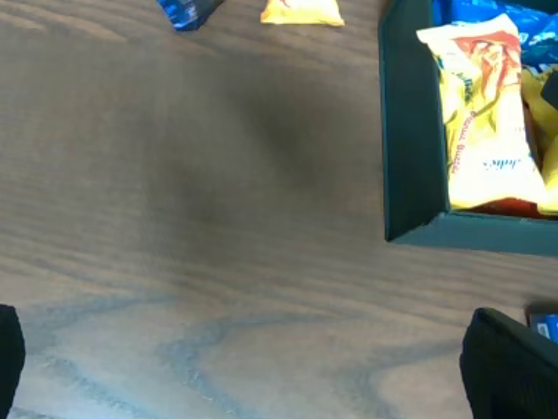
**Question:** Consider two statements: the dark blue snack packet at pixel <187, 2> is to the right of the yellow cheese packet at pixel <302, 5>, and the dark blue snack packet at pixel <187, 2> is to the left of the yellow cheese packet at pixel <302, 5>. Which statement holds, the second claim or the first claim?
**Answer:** The second claim

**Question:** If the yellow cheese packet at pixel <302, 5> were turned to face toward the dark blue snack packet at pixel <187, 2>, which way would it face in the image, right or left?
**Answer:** Left

